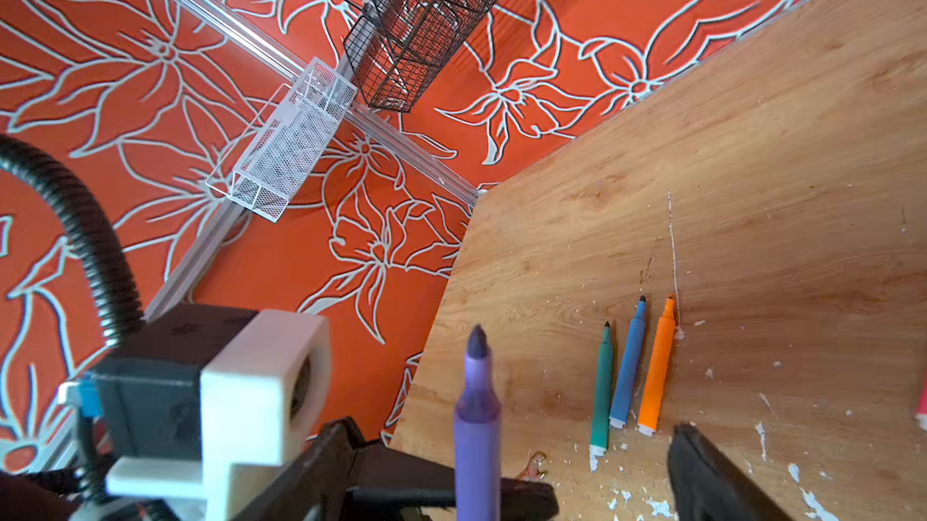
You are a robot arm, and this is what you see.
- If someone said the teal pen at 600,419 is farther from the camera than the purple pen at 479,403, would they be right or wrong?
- right
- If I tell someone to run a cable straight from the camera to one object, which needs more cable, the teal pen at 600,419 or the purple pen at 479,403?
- the teal pen
